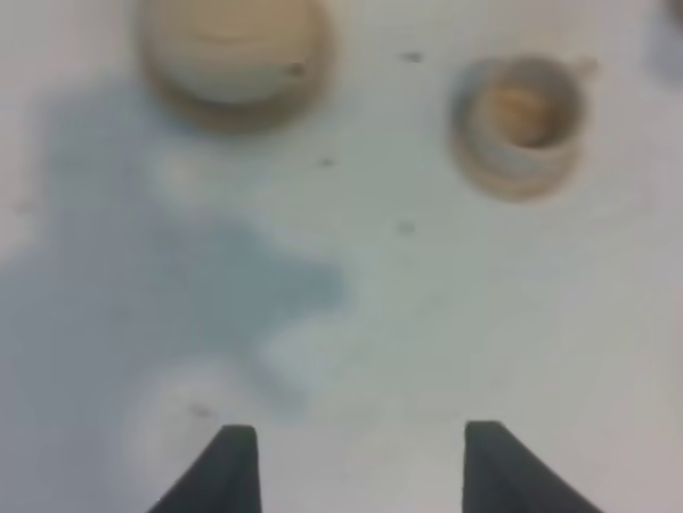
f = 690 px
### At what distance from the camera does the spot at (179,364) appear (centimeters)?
36.2 cm

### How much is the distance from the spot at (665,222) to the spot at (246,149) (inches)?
9.4 in

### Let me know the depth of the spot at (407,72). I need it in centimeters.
40.6 cm

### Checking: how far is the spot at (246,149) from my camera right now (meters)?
0.391 m

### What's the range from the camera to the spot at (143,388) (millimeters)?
358 mm

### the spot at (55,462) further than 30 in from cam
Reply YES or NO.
NO

